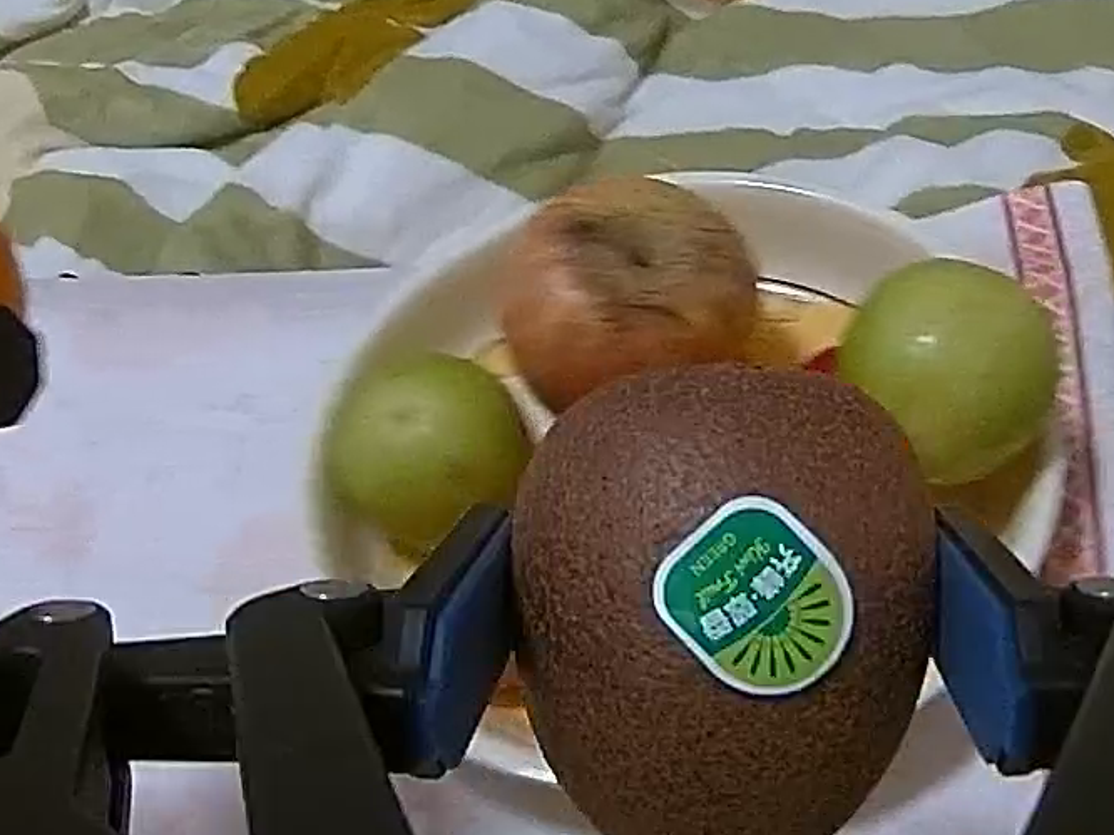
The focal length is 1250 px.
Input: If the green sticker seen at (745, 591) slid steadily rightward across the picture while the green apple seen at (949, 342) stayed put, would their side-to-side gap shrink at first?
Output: yes
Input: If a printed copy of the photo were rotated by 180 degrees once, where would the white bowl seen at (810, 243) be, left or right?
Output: left
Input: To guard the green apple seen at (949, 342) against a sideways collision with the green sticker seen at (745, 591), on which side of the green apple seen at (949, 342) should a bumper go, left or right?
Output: left
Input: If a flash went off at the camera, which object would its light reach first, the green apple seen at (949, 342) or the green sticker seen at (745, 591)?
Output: the green sticker
